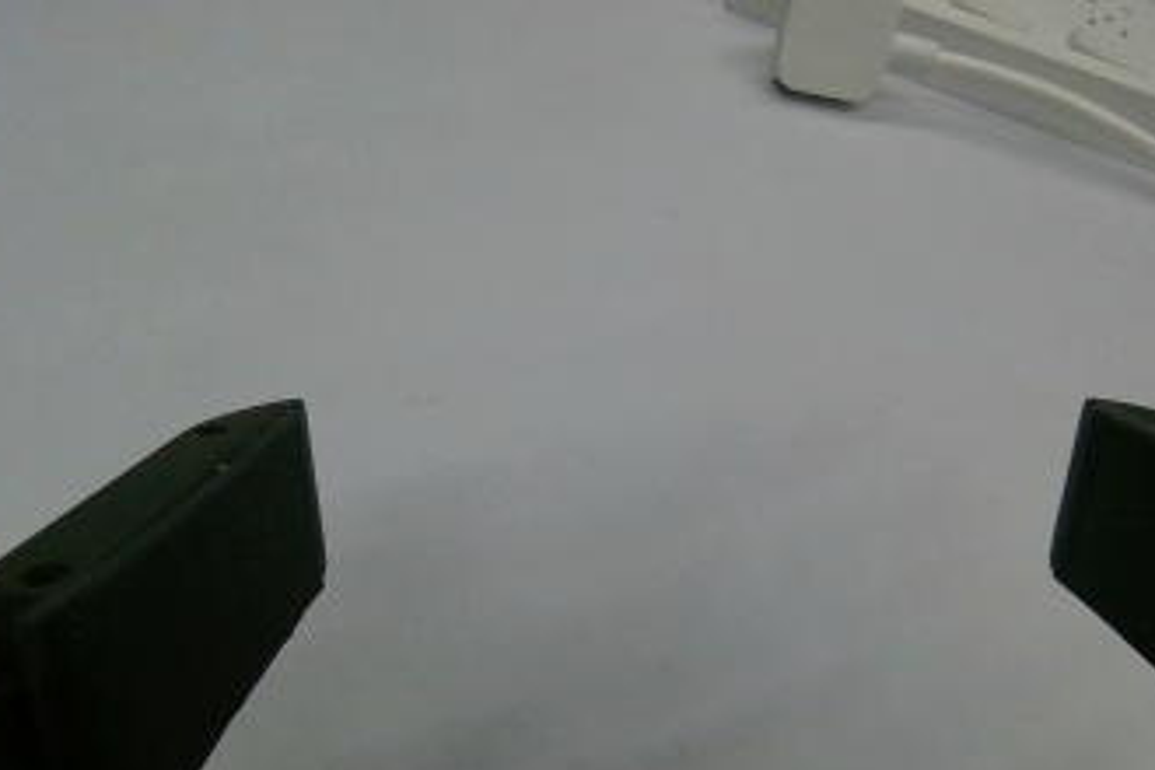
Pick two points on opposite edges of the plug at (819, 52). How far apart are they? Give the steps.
Physical size ~ 3.6 cm
Edge pixels: (778, 52), (887, 52)
Apparent size = 887 - 778 = 109 px
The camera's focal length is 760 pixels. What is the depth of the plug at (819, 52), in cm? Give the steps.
Depth = focal length * physical size / apparent size = 760 * 3.6 / 109 = 25.1 cm
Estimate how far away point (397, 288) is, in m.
0.176
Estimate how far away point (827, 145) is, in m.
0.246
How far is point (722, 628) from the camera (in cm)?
14.0
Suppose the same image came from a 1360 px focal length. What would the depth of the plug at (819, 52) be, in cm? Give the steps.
Depth = focal length * physical size / apparent size = 1360 * 3.6 / 109 = 44.9 cm
